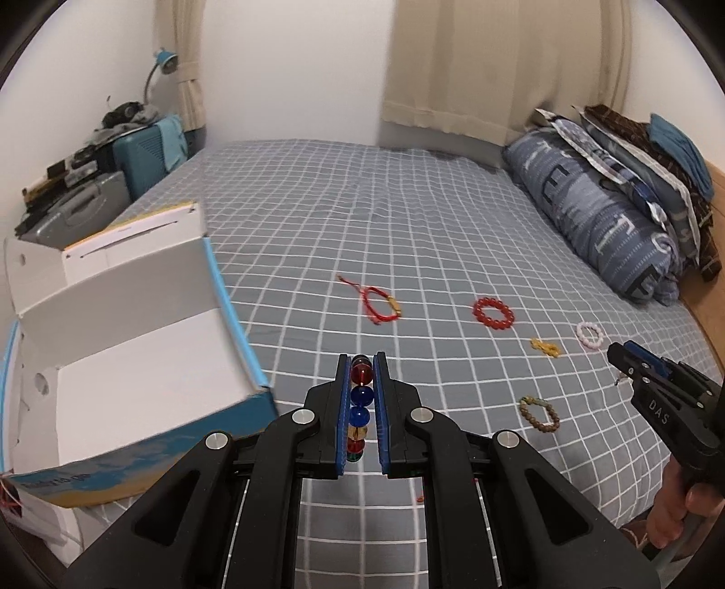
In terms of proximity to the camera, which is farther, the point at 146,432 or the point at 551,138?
the point at 551,138

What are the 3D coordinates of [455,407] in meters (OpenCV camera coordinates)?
(0.111, 0.130, 0.295)

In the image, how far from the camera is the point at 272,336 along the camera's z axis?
1.155 ft

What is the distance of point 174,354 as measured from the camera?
302 millimetres

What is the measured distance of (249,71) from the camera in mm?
850

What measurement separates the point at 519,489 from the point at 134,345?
438mm

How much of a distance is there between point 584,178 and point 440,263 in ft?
2.167

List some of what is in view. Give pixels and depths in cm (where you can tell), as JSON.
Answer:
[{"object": "brown bead bracelet", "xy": [540, 413]}, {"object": "pink bead bracelet", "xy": [590, 336]}, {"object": "red cord bracelet", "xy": [381, 304]}, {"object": "red bead bracelet", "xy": [494, 311]}, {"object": "grey checked bed", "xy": [363, 218], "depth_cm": 67.1}, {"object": "gold chain", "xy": [546, 348]}]

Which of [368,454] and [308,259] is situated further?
[308,259]

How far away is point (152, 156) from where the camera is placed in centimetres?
75.6

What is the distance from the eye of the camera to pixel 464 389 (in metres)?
0.315

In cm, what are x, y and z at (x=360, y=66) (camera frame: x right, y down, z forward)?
(-0.3, -95.1, 85.9)

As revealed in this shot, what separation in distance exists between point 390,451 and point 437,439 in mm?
13

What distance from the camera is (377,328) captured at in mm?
382

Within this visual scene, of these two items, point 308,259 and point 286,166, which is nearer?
point 308,259

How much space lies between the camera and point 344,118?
1023 millimetres

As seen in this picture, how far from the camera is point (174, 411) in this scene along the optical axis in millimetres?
248

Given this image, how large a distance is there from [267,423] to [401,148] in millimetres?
1195
